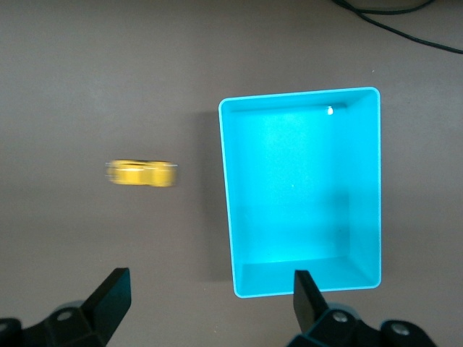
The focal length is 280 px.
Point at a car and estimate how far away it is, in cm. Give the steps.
Location: (142, 174)
Edges: (106, 170), (175, 175)
Size in the image = √((175 - 106)² + (175 - 170)²) = 69 px
Actual size ≈ 13.1 cm
Depth = focal length × actual size / size in the image = 280 × 13.1 / 69 = 53.2 cm
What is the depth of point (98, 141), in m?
0.52
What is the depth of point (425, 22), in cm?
48.6
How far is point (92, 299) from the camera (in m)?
0.12
